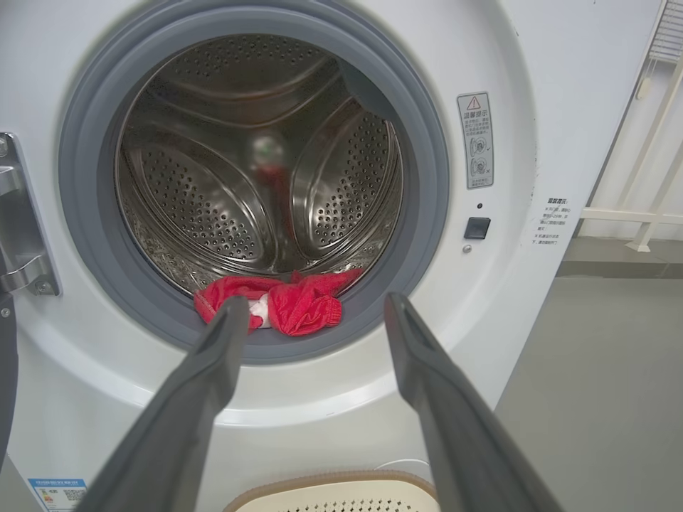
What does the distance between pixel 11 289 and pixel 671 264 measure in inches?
79.40

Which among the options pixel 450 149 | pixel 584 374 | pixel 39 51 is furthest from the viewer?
pixel 584 374

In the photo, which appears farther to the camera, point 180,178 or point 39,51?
point 180,178

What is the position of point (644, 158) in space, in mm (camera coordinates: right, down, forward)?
(1183, -380, 1406)

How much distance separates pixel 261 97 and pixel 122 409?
0.508 metres

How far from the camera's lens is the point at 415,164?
12.42 inches

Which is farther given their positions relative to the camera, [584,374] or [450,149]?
[584,374]

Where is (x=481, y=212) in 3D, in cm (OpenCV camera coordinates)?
(13.4, -4.1, 34.4)

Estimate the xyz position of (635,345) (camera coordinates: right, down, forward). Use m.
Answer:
(0.869, 0.266, 1.039)

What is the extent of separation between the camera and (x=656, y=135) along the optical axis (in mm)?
1375

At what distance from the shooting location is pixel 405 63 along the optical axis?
0.906ft

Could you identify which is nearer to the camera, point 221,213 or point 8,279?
point 8,279

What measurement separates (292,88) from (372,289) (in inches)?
15.41

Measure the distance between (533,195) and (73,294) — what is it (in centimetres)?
43.5

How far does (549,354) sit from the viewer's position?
960mm

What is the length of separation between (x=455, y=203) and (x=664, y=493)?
73.5 centimetres

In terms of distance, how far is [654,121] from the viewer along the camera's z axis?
1.369 m

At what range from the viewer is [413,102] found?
0.933 feet

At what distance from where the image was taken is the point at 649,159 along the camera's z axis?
1.428 metres

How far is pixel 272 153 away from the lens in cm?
63.5

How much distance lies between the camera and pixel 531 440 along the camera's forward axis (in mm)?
685

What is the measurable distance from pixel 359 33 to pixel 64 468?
0.554m

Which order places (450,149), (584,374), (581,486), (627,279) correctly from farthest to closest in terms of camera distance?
(627,279)
(584,374)
(581,486)
(450,149)
